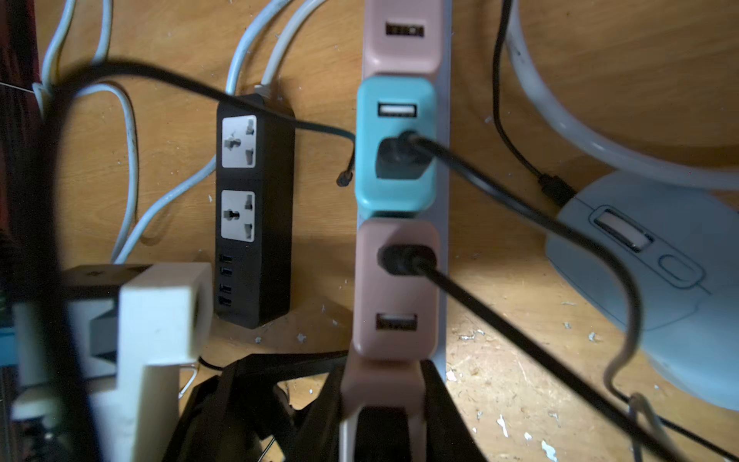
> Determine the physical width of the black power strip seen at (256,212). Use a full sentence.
In reality, the black power strip seen at (256,212) is 5.7 centimeters wide.
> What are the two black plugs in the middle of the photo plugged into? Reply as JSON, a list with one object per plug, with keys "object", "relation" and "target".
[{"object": "upper black plug", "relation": "in", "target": "blue adapter"}, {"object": "lower black plug", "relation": "in", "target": "pink adapter"}]
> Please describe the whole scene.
A row of pink and blue adapters runs down the middle of a wooden surface, with black cables plugged into some of them. A black power strip with white sockets lies to the left, and a pale blue computer mouse sits to the right. Thick light-coloured cords wind around the surface, and part of a gripper shows at the bottom.
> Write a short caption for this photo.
Adapters, cables and a mouse on a wooden surface
